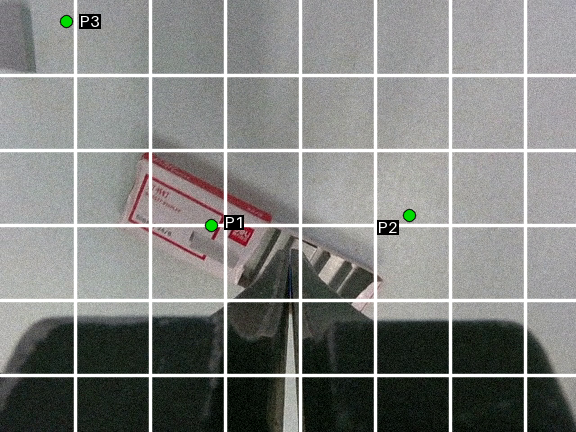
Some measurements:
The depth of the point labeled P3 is 15.2 centimeters.
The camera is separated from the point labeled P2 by 17.3 centimeters.
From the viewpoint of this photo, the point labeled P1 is 16.7 centimeters away.
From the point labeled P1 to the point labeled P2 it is 9.6 centimeters.
